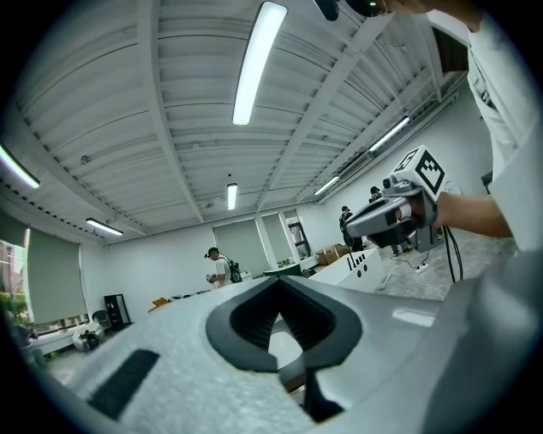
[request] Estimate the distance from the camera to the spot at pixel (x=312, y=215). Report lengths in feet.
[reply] 16.5
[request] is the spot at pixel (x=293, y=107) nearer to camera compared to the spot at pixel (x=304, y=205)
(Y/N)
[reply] Y
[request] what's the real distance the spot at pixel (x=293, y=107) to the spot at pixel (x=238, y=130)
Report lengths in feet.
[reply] 2.8
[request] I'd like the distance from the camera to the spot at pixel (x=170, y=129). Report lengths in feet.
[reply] 3.7
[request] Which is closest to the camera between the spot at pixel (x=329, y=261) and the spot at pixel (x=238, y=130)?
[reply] spot at pixel (x=238, y=130)
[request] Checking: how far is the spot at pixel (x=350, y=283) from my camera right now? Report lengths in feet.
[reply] 4.8
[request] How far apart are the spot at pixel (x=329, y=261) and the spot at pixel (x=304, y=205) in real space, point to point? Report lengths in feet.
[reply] 7.7
